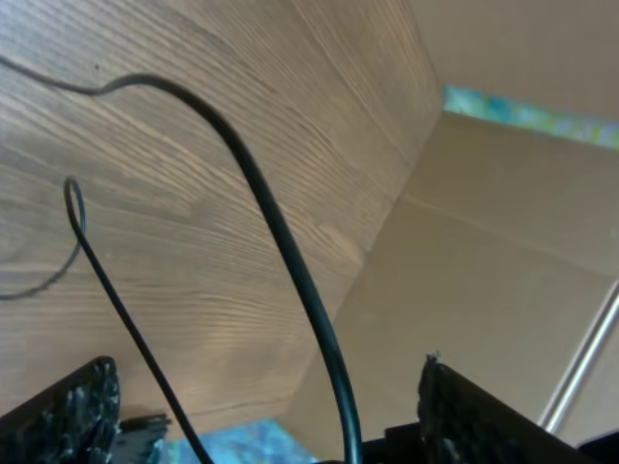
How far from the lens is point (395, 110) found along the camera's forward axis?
79.4 cm

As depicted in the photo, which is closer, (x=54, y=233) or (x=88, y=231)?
(x=54, y=233)

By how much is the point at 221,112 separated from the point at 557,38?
1.629 ft

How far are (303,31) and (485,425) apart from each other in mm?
542

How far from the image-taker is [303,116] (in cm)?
59.8

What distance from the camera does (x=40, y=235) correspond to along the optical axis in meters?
0.37

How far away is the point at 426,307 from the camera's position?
88.1 centimetres

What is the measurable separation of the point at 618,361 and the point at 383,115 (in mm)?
570

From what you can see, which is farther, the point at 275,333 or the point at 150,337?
the point at 275,333

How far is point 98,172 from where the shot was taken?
0.39 metres

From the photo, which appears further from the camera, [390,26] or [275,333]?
[275,333]

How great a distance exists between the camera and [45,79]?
323 millimetres

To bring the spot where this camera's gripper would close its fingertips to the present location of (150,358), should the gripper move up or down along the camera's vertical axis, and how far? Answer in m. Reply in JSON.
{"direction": "down", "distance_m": 0.137}

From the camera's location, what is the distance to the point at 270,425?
3.059ft

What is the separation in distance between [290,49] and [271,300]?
0.40m

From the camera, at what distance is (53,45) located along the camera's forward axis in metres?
0.32

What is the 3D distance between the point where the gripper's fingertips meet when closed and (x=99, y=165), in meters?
0.36

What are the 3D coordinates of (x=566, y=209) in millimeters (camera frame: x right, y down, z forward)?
(475, -42, 814)

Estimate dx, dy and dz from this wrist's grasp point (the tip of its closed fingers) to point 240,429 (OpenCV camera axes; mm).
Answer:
(-131, 364, 734)

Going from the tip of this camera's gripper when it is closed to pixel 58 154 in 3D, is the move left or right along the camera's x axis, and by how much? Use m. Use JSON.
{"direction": "left", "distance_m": 0.214}

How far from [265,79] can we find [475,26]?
1.228 feet

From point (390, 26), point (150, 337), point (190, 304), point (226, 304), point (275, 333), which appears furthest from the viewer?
point (275, 333)

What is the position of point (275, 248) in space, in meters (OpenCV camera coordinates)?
(-0.056, 0.026, 0.673)

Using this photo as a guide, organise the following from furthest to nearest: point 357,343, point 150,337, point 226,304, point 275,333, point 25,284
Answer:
point 357,343 > point 275,333 > point 226,304 > point 150,337 > point 25,284

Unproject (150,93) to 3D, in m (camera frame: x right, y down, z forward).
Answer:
(-0.157, -0.137, 0.400)

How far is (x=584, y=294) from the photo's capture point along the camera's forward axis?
2.531ft
